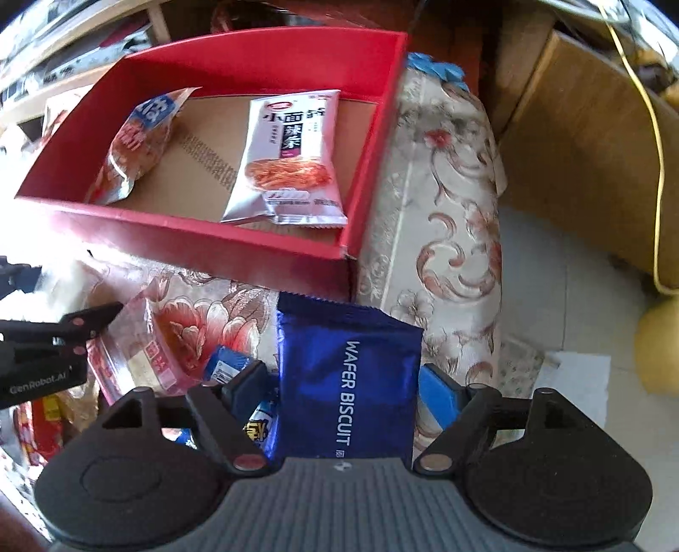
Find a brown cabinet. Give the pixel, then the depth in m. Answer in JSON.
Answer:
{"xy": [586, 170], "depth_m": 0.239}

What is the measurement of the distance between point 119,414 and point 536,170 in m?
0.379

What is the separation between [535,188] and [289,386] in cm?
33.7

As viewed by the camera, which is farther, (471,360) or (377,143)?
(471,360)

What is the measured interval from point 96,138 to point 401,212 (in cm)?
29.0

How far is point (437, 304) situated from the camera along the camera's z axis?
17.5 centimetres

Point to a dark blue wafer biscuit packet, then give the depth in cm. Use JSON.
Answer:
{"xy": [348, 374], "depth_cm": 13.0}

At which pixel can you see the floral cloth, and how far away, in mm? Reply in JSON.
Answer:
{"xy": [441, 212], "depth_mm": 191}

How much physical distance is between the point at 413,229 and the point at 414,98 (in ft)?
0.419

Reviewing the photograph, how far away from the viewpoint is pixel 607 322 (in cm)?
42.6

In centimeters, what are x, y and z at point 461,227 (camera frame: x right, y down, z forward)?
(7.5, -4.2, 18.7)

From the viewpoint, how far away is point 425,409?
0.519ft

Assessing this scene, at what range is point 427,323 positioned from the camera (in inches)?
6.77

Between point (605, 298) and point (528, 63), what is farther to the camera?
point (605, 298)

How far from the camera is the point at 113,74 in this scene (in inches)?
7.51

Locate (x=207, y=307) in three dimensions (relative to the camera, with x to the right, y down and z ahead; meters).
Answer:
(-0.082, 0.007, 0.180)

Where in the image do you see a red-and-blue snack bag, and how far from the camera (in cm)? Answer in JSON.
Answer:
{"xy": [136, 149], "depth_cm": 19.2}

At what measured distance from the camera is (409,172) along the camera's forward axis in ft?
0.658

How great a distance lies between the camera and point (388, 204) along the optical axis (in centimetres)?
19.4

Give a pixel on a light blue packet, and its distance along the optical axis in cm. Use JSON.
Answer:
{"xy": [225, 365], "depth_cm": 16.1}

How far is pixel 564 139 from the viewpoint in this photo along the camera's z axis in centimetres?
22.2

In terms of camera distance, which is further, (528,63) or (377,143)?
(528,63)

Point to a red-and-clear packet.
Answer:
[140,357]
